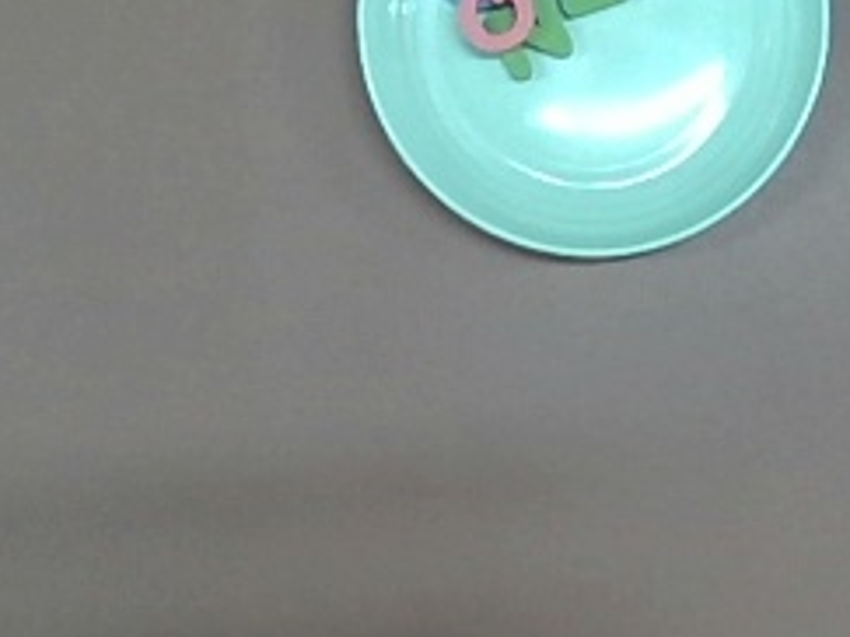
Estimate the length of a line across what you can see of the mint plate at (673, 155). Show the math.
True size ≈ 20.0 cm
Edges: (355, 21), (830, 21)
Size in the image = 830 − 355 = 475 px
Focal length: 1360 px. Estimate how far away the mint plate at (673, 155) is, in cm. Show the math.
Distance from the camera = focal length × true size / size in the image = 1360 × 20.0 / 475 = 57.3 cm
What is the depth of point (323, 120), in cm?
59.4
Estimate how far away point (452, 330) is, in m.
0.600
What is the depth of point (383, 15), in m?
0.573
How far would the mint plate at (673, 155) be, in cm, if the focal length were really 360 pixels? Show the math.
Distance from the camera = focal length × true size / size in the image = 360 × 20.0 / 475 = 15.2 cm
